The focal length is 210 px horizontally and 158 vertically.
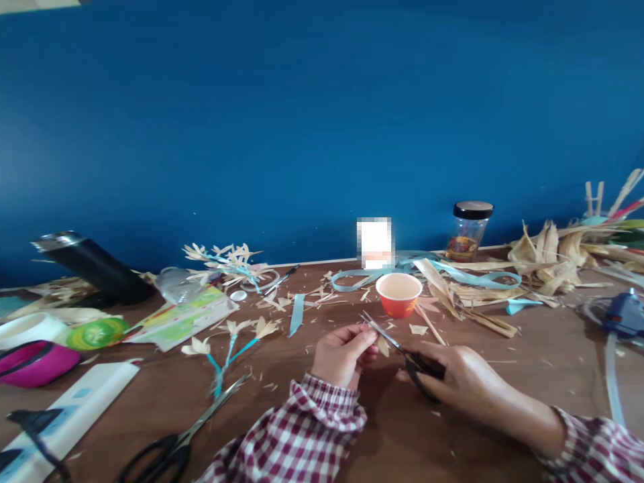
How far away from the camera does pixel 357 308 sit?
39.8 centimetres

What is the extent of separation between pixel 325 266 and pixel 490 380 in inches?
15.79

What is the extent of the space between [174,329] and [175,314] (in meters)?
0.05

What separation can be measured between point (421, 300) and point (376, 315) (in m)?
0.09

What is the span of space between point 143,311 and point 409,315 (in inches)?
22.69

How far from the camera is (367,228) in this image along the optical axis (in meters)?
0.47

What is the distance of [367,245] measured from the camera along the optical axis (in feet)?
1.55

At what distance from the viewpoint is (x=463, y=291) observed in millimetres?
377

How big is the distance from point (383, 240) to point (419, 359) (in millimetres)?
297

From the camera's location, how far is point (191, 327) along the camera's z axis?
42.4 centimetres

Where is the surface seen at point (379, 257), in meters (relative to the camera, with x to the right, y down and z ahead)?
(0.133, 0.049, 0.469)

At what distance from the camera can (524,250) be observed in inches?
16.90

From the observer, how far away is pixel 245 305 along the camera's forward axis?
1.524ft

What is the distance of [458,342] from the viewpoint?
0.965ft

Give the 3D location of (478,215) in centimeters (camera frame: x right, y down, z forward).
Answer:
(30.3, -6.8, 36.8)

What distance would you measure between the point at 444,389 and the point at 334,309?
23.2 cm

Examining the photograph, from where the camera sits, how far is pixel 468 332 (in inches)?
11.97

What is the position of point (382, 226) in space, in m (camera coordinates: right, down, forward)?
(0.140, -0.046, 0.470)
